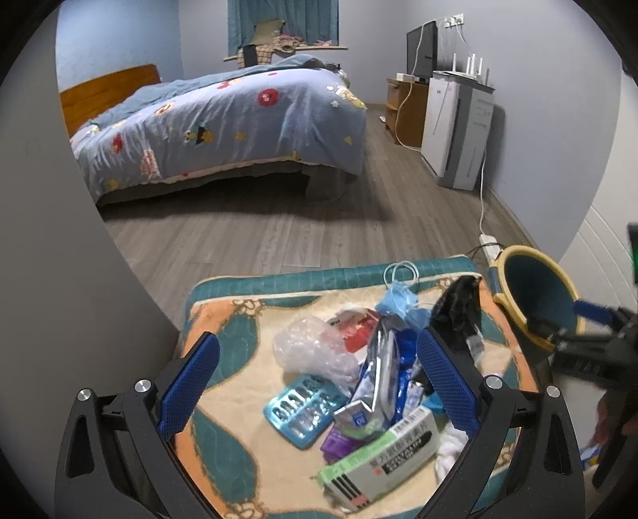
(1) Determine the distance from the bed at (223, 120) to the teal-and-orange cushion at (223, 319). In meters, please.
Solution: 0.796
(2) Determine the distance from the green-and-white medicine box at (383, 455) to the blue blister tray at (303, 403). In meters, please.
Solution: 0.117
(3) Determine the distance from the black plastic bag at (459, 311) to the spot at (455, 292). In meters, please.
Solution: 0.022
(4) Determine the distance from the spot at (328, 121) to the white appliance at (459, 132). In meters, please.
Solution: 0.677
